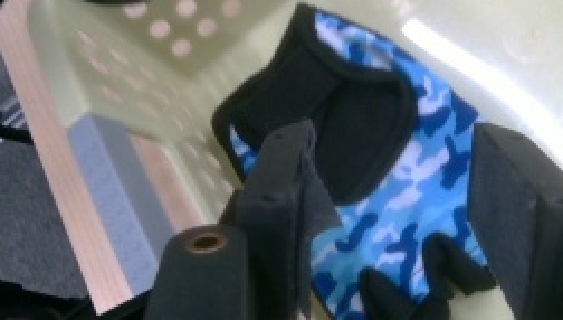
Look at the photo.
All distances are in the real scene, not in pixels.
Q1. Distance from the point at <461, 224> to the point at <552, 209>?
A1. 94 millimetres

Q2. How much farther away does the point at <461, 224> sit than the point at <552, 209>?
A2. 90 millimetres

Q3. please estimate depth for the point at <7, 218>
A3. 1225 millimetres

Q4. Please tell me the depth of the point at <130, 90> as seen from the camera.
A4. 184 millimetres

Q5. which is nearer, the point at <260, 269> or the point at <188, 173>
A5. The point at <260, 269>

Q6. distance the point at <188, 173> and the point at <7, 218>
A6. 1213 millimetres

